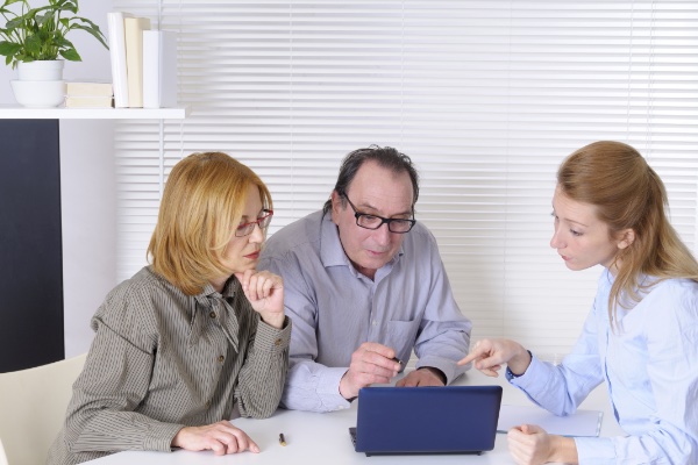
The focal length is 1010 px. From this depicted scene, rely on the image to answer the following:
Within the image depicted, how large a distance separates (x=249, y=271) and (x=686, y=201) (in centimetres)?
220

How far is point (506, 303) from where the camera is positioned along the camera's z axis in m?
3.93

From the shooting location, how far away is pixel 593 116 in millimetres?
3830

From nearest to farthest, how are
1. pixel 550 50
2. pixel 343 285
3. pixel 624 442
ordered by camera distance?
pixel 624 442, pixel 343 285, pixel 550 50

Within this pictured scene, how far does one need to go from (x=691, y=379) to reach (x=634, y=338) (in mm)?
173

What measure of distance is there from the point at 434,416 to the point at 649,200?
0.65m

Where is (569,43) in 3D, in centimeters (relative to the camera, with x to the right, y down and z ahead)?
(83, -71, 380)

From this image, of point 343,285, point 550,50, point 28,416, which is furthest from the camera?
point 550,50

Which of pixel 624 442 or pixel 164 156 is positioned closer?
pixel 624 442

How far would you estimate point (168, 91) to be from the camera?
333 cm

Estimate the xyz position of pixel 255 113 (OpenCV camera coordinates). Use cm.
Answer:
(-35, -45, 384)

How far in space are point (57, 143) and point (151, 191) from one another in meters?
0.58

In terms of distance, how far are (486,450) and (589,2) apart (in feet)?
7.34

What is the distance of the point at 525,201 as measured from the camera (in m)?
3.87

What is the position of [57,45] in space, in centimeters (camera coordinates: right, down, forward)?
(-92, -59, 321)

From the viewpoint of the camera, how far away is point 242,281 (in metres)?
2.30

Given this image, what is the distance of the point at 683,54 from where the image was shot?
3.78 metres

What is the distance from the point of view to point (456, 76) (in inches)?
150

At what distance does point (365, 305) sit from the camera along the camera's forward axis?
9.48 feet

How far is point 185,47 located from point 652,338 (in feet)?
7.70

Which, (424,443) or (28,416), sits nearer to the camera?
(424,443)

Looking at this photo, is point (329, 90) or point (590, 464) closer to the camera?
point (590, 464)

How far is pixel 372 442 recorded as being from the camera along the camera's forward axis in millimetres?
2041
